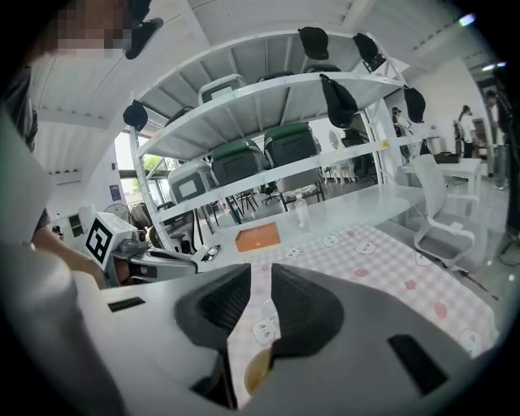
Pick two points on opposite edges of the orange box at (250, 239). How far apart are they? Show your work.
True size ≈ 23.8 cm
Endpoints: (235, 243), (277, 232)
Size in pixels = √((277 - 235)² + (243 - 232)²) = 43 px
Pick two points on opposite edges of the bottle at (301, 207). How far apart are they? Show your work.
True size ≈ 22.3 cm
Endpoints: (299, 192), (305, 233)
Size in pixels = √((305 - 299)² + (233 - 192)²) = 41 px
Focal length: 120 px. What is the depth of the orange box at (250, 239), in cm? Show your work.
Depth = focal length × true size / size in pixels = 120 × 23.8 / 43 = 66.4 cm
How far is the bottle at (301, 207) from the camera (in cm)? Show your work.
Depth = focal length × true size / size in pixels = 120 × 22.3 / 41 = 65.3 cm
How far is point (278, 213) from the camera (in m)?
2.821
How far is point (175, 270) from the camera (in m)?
0.149
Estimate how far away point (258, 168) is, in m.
0.645
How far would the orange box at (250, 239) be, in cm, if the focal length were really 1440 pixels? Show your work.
Depth = focal length × true size / size in pixels = 1440 × 23.8 / 43 = 797.0 cm
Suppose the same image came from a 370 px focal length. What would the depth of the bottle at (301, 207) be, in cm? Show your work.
Depth = focal length × true size / size in pixels = 370 × 22.3 / 41 = 201.2 cm
